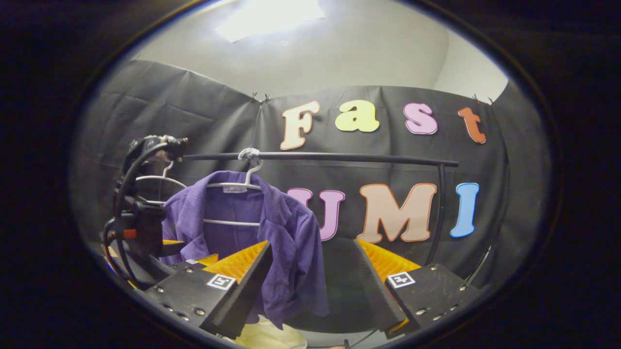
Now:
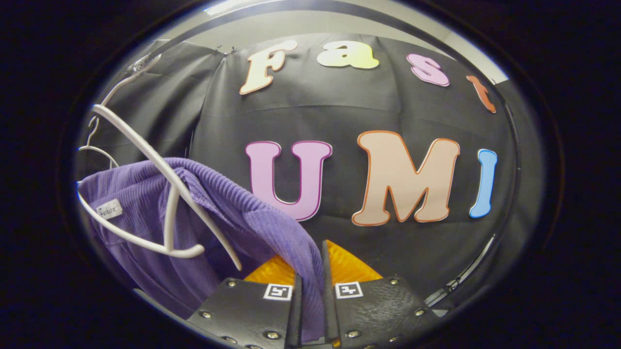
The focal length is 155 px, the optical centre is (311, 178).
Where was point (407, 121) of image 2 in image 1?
[395, 174]
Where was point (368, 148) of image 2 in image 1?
[366, 196]
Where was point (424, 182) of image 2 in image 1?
[406, 215]
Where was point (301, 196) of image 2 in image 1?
[324, 225]
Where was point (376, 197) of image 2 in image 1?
[372, 225]
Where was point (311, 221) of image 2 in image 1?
[329, 241]
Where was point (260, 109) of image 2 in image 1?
[297, 165]
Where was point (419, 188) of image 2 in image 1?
[403, 219]
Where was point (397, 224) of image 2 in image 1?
[388, 242]
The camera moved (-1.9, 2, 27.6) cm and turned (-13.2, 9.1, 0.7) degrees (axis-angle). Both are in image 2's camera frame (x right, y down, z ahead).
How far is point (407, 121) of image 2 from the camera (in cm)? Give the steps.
In image 1: (395, 174)
Lens distortion: too large to triangulate
Depth by eye ≈ 37.8 cm
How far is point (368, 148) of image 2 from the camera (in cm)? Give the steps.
In image 1: (366, 196)
Lens distortion: too large to triangulate
Depth by eye ≈ 38.2 cm
